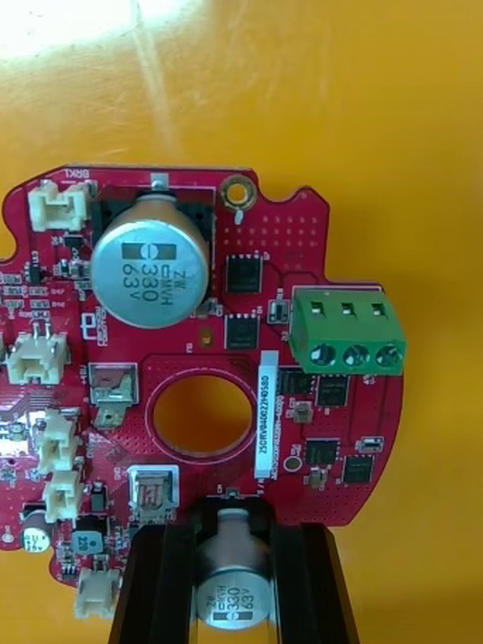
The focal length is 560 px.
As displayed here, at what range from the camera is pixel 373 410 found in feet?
0.348

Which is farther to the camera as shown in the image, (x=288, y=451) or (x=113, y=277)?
(x=288, y=451)

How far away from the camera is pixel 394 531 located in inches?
5.46

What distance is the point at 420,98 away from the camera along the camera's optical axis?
0.104m

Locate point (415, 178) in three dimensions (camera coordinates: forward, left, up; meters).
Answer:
(0.109, -0.035, 0.029)

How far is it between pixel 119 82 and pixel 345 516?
98mm

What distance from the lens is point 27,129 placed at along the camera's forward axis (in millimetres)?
109

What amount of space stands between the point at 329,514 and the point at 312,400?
0.028 m

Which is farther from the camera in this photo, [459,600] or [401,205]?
[459,600]

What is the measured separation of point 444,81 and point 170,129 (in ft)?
0.176

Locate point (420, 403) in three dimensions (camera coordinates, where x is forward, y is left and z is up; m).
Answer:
(0.126, -0.040, -0.018)

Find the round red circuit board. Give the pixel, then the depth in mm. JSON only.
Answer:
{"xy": [165, 363], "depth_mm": 101}

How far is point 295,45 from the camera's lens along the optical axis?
10.2 centimetres

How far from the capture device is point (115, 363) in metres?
0.101

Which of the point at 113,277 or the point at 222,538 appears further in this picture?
the point at 222,538

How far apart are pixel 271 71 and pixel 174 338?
54 mm

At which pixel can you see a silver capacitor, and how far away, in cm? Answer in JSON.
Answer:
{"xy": [232, 588], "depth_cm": 10.0}

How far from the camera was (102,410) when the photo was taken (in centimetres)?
10.4

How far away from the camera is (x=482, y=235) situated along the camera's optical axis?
0.369ft
